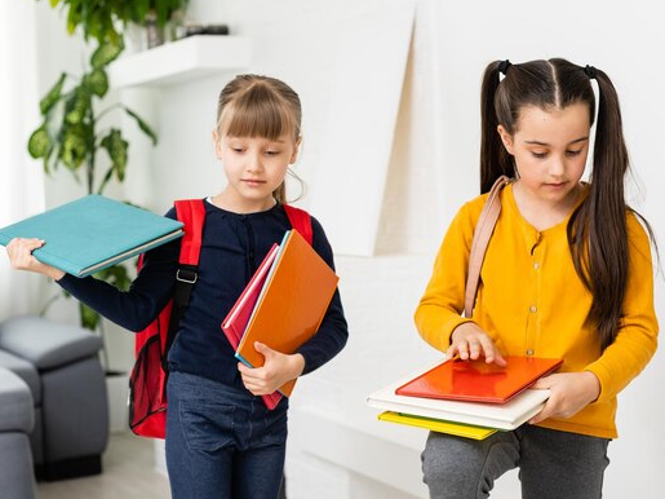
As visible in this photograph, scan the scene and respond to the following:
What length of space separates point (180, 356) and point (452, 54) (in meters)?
1.29

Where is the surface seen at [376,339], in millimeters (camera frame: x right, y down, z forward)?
(122, 250, 2938)

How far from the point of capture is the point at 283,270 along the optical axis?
1.66 metres

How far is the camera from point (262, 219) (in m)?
1.83

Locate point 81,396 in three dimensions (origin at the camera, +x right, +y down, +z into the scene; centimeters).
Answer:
(-92, 54, 386)

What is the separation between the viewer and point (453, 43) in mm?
2719

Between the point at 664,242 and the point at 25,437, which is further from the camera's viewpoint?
the point at 25,437

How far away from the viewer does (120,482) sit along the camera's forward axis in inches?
150

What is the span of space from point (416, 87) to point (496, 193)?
123 cm

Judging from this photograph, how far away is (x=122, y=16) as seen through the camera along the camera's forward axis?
414 centimetres

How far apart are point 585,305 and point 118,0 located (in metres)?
2.98

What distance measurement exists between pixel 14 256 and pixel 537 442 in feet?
2.90

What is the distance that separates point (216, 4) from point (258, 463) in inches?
99.9

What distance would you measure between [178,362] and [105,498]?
78.9 inches

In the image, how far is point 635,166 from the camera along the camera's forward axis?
7.31 feet

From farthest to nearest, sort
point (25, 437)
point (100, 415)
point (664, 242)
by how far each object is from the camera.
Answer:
point (100, 415) > point (25, 437) > point (664, 242)

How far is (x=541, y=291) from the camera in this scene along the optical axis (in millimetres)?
1654

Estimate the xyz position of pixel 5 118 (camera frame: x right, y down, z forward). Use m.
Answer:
(-1.38, -0.55, 4.41)

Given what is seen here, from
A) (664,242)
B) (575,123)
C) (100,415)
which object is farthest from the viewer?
(100,415)

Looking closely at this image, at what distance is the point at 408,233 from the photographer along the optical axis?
119 inches

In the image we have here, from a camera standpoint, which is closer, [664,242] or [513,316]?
[513,316]

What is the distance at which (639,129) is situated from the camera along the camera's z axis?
221 centimetres
